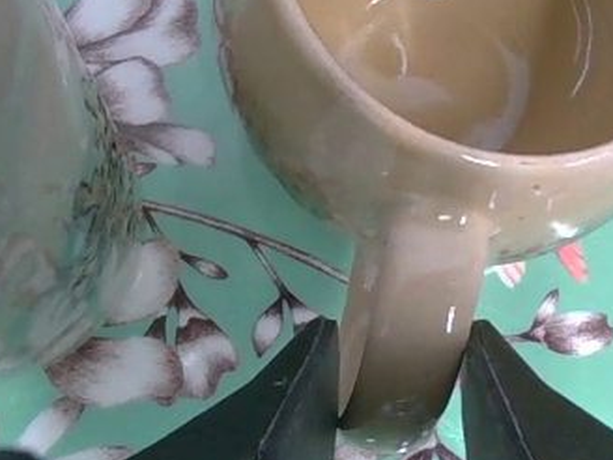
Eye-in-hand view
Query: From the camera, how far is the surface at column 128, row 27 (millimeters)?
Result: 217 mm
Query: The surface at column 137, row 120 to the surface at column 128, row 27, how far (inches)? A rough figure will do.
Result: 1 in
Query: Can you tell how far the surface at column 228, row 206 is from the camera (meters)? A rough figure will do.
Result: 0.21 m
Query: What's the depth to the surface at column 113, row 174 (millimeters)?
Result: 149 mm
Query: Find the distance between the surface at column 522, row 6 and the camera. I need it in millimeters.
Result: 163 mm
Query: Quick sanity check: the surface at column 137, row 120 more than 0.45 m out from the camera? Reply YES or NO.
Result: NO
